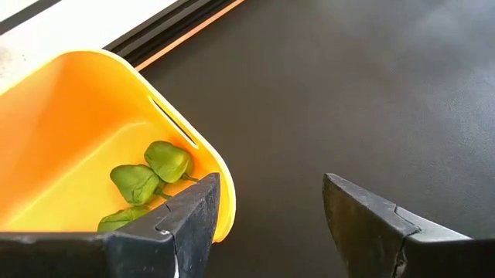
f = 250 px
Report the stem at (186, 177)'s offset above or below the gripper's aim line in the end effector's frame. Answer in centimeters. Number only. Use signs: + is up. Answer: -3.7
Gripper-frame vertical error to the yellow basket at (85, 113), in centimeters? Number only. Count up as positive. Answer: +1.1
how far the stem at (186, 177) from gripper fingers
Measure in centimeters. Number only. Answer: 10.3
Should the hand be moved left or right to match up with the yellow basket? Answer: left
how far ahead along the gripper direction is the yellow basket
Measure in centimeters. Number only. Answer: 8.7
